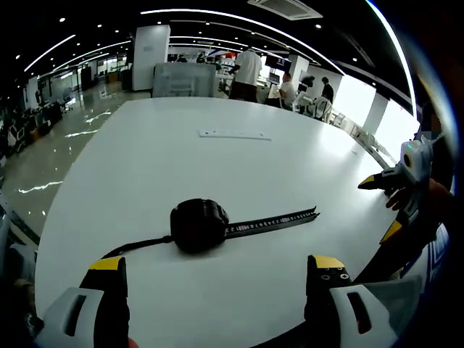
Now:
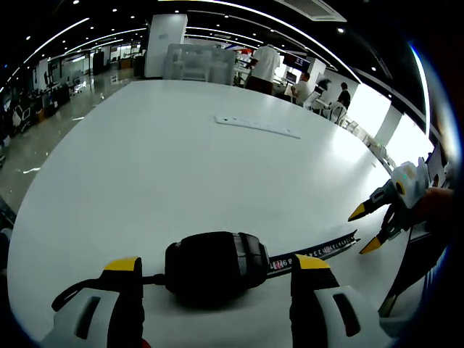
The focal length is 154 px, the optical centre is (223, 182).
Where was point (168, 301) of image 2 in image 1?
[174, 252]
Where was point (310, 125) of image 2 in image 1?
[286, 125]
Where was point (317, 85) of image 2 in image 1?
[300, 83]
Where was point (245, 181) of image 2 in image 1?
[222, 176]
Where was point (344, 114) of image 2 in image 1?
[329, 107]
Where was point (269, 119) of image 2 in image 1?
[245, 126]
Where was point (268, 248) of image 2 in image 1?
[239, 217]
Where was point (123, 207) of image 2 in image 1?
[141, 199]
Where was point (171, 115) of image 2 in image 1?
[165, 132]
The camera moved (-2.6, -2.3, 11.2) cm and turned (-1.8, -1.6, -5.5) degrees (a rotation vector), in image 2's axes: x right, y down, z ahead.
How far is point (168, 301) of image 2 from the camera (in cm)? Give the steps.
In image 1: (174, 252)
Lens distortion: too large to triangulate
Estimated depth ~ 11.6 cm
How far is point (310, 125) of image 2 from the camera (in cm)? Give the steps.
In image 1: (286, 125)
Lens distortion: too large to triangulate
Estimated depth ~ 62.6 cm
